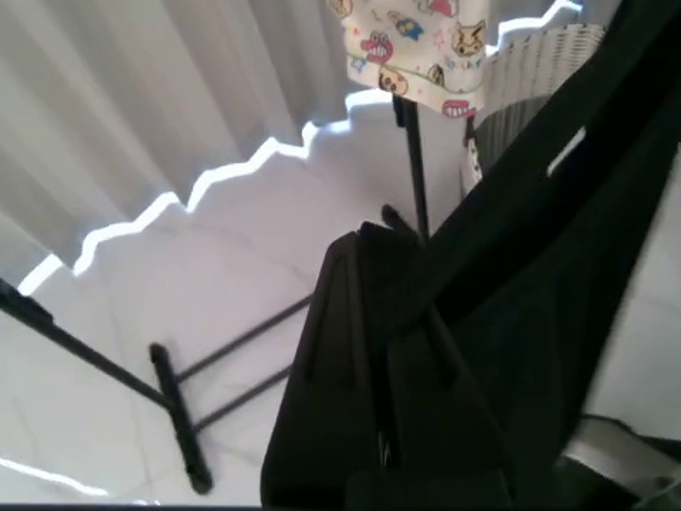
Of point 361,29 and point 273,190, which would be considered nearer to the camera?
point 361,29

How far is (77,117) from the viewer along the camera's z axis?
3.592 ft

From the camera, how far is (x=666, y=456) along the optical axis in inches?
24.97

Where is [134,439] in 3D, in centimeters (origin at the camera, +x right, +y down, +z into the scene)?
(-48.3, 43.0, 104.7)

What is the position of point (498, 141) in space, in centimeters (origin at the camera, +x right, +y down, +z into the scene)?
(34.8, -25.2, 103.0)

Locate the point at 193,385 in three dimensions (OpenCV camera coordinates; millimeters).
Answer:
(-358, 316, 1102)

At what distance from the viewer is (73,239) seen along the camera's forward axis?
1.32 m

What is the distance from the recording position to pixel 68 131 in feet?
3.61

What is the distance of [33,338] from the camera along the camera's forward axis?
1256 mm

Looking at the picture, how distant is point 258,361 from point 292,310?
15.3cm

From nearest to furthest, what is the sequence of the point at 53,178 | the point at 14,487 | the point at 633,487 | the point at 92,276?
the point at 633,487
the point at 14,487
the point at 53,178
the point at 92,276

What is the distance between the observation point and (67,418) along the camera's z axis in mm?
1107

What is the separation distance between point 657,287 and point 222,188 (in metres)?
1.18

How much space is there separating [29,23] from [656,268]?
1.45 meters

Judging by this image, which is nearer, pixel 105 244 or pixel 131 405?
pixel 131 405

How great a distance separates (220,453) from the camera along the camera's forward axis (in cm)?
99.6

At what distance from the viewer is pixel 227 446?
100.0cm

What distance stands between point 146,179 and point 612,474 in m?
1.26

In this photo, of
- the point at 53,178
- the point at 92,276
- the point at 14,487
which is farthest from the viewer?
the point at 92,276

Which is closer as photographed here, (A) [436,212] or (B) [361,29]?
(B) [361,29]

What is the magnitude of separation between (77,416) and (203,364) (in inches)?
13.37

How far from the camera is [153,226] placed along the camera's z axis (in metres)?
1.41

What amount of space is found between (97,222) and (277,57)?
0.70m
